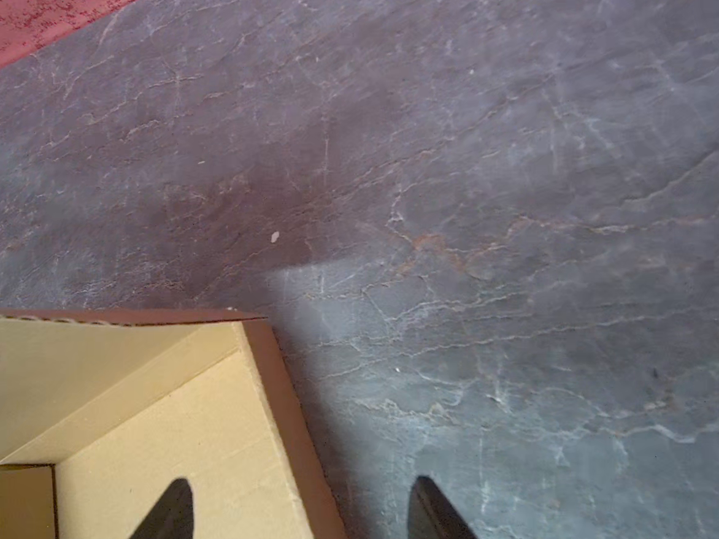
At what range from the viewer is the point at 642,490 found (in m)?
0.182

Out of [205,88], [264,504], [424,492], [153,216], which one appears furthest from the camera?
[205,88]

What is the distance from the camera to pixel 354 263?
0.245 m

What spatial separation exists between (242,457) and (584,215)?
0.699 ft

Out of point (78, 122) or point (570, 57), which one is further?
point (78, 122)

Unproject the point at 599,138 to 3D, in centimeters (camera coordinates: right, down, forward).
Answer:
(11.5, -6.1, 22.5)

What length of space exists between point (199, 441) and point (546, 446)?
0.601ft

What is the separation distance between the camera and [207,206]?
294 mm

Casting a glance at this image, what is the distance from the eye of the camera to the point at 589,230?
214 millimetres

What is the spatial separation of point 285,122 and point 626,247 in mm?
211

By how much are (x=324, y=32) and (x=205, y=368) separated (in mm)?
240

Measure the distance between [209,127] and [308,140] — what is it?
0.095m

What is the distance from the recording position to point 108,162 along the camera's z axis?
1.135 ft

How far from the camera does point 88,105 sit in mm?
384

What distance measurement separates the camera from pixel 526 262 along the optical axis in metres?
0.219

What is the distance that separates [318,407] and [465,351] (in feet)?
0.270

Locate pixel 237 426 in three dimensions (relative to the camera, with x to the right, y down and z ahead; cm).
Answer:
(-7.3, 8.6, 23.5)

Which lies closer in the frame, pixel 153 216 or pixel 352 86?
pixel 352 86

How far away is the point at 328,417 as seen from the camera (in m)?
0.224

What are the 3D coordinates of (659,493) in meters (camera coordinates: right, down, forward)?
(0.112, 0.080, 0.180)

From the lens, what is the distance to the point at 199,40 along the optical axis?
1.154ft

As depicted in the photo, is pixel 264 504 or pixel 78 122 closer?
pixel 264 504

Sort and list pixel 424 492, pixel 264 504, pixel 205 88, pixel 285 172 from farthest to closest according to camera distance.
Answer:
1. pixel 205 88
2. pixel 285 172
3. pixel 264 504
4. pixel 424 492
